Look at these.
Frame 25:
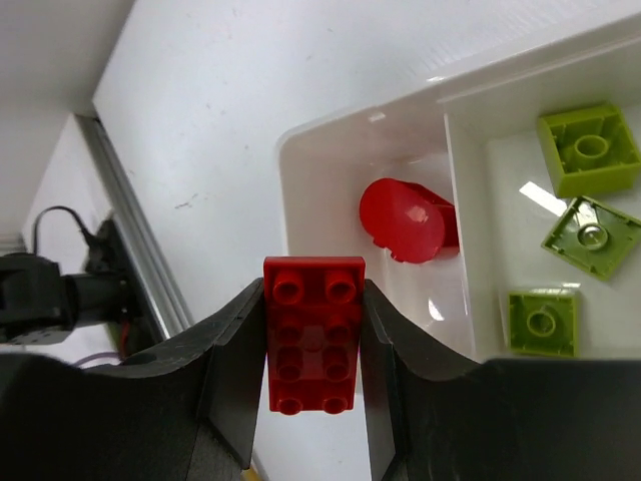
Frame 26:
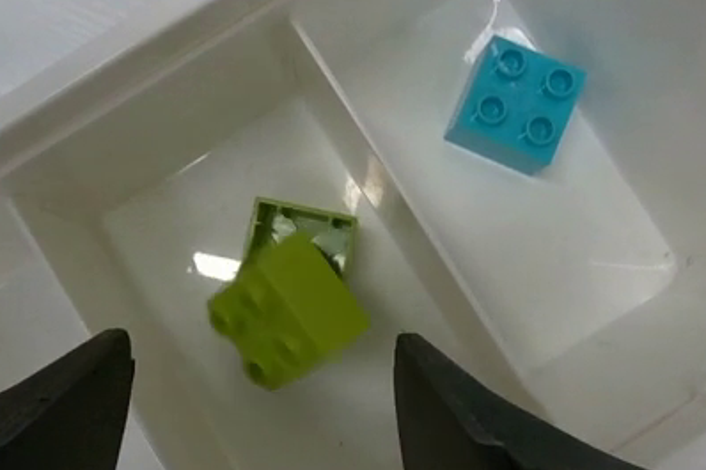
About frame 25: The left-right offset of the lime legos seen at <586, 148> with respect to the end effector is 131 mm to the right.
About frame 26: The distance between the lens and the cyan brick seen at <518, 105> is 214 mm.
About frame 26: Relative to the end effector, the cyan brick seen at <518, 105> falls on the right.
